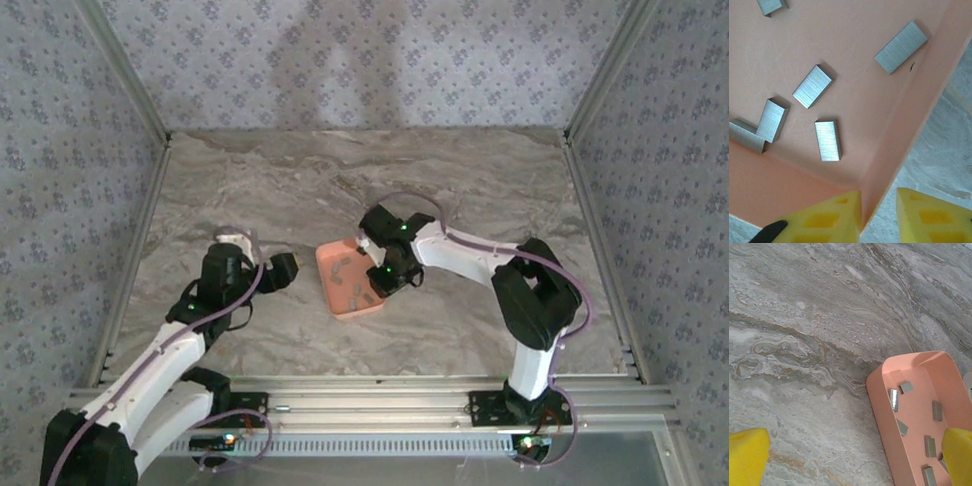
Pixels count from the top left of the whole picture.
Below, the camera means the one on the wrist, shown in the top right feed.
* **move to the salmon tray at (906,117) in tool frame (cm; use signs: + is right and down and forward):** +1.3, -3.4, +1.6
